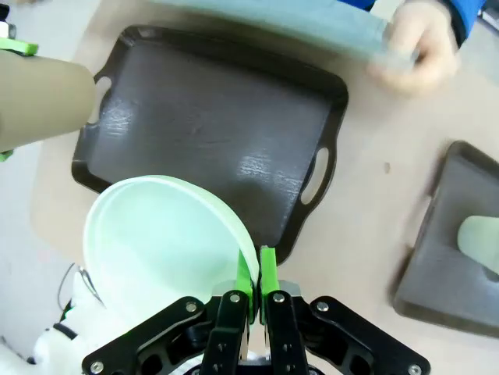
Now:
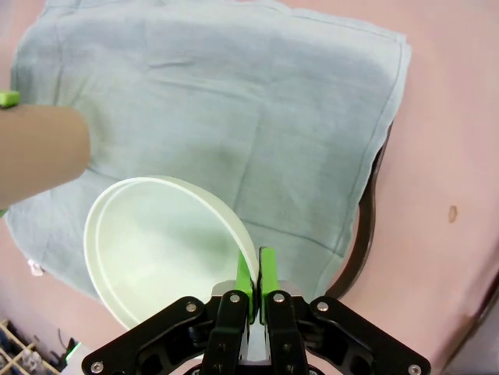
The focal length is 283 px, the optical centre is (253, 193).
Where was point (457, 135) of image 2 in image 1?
[387, 122]
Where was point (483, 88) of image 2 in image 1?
[405, 98]
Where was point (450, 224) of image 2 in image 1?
[385, 174]
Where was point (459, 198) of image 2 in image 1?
[390, 159]
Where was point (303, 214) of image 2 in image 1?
[297, 156]
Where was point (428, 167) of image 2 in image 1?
[369, 139]
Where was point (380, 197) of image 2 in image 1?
[341, 153]
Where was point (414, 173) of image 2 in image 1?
[361, 141]
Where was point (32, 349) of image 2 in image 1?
out of view
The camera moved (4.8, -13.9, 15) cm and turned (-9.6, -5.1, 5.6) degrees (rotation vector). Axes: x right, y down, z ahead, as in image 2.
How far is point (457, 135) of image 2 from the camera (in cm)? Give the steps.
Match in image 1: (387, 122)
Lens distortion: too large to triangulate
Depth by eye ≈ 19.2 cm
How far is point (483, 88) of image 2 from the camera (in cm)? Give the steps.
Match in image 1: (405, 98)
Lens distortion: too large to triangulate
Depth by eye ≈ 17.7 cm
